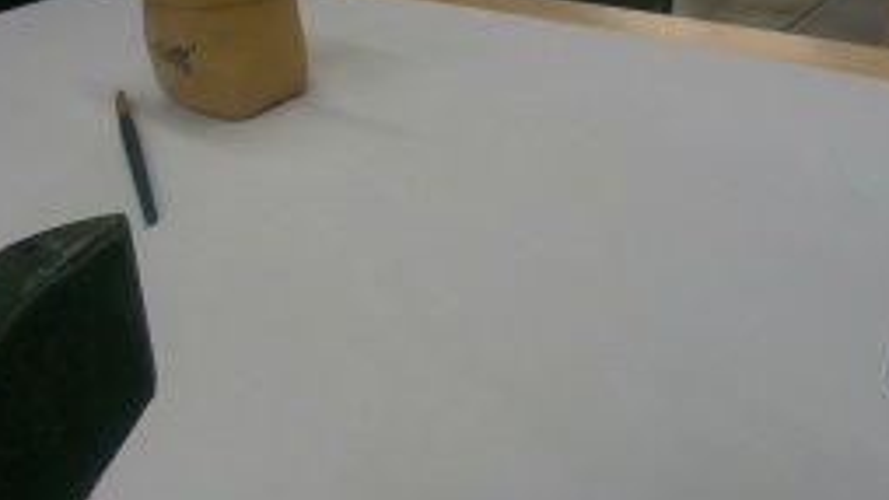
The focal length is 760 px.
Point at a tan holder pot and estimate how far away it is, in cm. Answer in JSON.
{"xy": [222, 22], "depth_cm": 36.0}
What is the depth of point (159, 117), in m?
0.40
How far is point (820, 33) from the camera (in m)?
2.39
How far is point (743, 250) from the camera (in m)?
0.27
